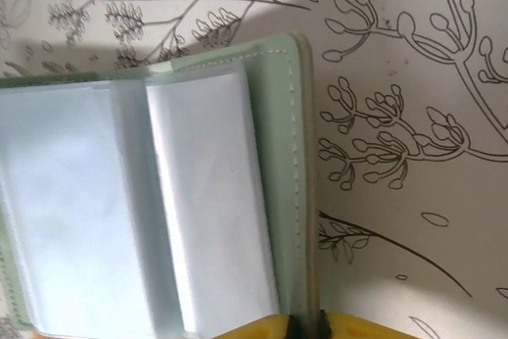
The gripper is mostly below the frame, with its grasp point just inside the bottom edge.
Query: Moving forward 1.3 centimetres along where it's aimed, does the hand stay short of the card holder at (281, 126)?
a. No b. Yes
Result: b.
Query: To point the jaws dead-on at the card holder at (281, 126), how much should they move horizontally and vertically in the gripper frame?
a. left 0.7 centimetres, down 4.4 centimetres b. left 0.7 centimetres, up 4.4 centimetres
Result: b.
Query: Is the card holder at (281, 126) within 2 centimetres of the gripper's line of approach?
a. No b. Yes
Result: a.
